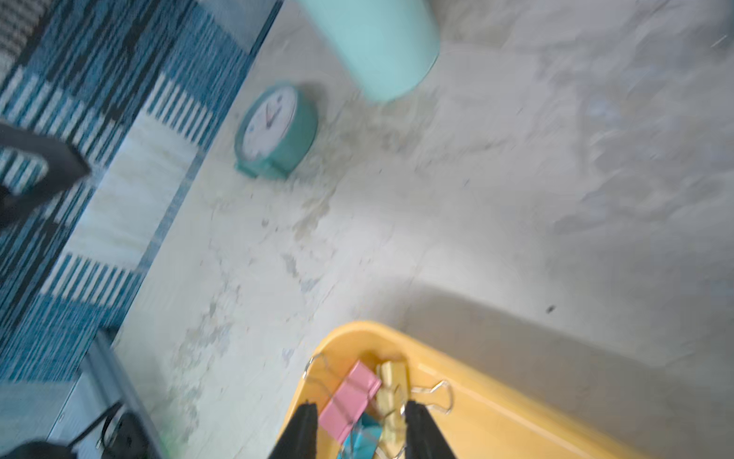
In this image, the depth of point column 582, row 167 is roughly 24.5 cm.
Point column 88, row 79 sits 48.9 cm from the camera.
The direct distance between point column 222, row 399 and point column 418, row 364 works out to 24.3 cm.
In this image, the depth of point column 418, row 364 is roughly 25.1 cm.
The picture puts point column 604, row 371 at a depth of 19.6 cm.
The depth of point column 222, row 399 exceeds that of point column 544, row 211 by 10.3 cm.
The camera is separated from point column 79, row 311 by 53.9 cm.
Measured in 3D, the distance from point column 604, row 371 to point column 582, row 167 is 13.5 cm.
